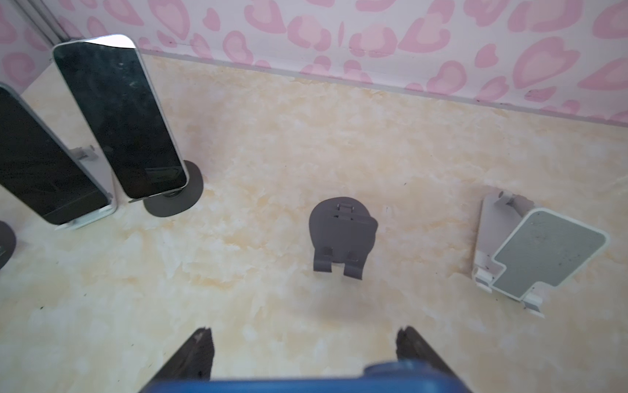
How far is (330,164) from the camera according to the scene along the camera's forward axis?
14.35 inches

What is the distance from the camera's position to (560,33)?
0.357m

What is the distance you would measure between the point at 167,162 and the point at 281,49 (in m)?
0.298

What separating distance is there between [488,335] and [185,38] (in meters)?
0.635

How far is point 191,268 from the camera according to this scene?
0.291 meters

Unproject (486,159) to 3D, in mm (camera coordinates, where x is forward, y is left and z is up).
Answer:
(376, -251, 50)

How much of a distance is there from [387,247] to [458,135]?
215mm

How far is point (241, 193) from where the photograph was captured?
1.109 feet

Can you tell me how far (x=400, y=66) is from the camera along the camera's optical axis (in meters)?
0.435

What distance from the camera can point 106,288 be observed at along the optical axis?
276mm

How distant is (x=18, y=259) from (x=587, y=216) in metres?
0.726

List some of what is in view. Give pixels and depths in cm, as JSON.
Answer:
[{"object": "bare grey stand", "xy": [343, 239], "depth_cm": 26.1}]

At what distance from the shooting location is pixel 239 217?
0.322 m

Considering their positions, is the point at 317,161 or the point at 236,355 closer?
the point at 236,355

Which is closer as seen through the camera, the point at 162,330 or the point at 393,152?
the point at 162,330

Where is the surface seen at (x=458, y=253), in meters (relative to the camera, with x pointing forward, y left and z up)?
(0.311, -0.176, -0.066)

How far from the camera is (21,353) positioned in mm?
244

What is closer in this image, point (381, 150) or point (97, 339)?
point (97, 339)
